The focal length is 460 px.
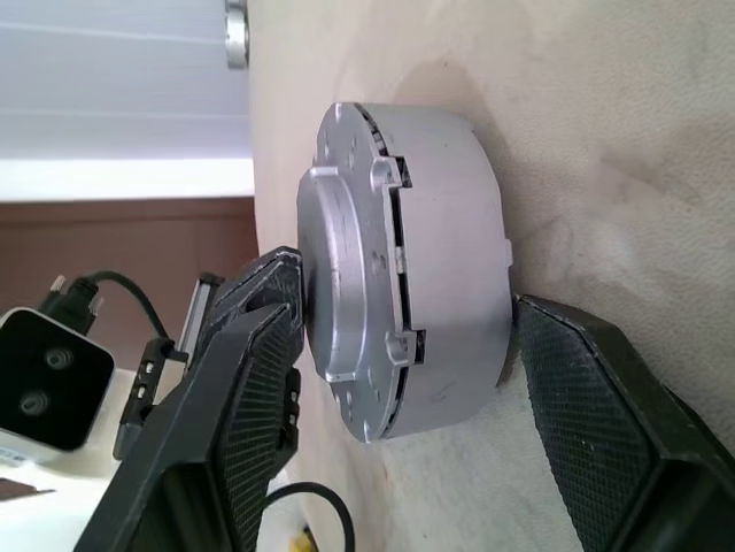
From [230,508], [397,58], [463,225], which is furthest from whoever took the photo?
[397,58]

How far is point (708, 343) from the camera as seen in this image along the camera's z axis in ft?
0.226

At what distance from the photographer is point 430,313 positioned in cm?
8.5

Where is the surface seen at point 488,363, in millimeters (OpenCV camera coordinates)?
(27, 18, 94)

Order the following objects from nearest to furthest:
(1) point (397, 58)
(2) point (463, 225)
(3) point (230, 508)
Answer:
(3) point (230, 508) < (2) point (463, 225) < (1) point (397, 58)

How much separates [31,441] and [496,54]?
0.608 feet

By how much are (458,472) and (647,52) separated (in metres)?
0.107

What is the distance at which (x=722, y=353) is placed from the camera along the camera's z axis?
0.220ft

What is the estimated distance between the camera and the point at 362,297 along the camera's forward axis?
0.319ft

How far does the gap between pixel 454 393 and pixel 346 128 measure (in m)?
0.064

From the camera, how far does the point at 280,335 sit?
8.4cm

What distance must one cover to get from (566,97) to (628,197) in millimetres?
23

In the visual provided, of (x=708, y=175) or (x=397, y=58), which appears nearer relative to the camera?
(x=708, y=175)

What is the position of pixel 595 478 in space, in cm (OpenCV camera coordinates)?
(3.6, 3.1, 6.9)

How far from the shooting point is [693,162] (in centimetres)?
6.7

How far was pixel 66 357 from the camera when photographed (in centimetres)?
16.5

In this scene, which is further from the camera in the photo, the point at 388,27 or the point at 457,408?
the point at 388,27

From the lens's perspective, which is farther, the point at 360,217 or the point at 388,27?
the point at 388,27

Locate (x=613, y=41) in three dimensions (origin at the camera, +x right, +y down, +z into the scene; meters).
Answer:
(0.043, -0.040, 0.076)

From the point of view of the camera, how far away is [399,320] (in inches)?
3.37

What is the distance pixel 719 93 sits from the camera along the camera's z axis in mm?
63

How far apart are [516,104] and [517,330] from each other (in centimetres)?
4.9
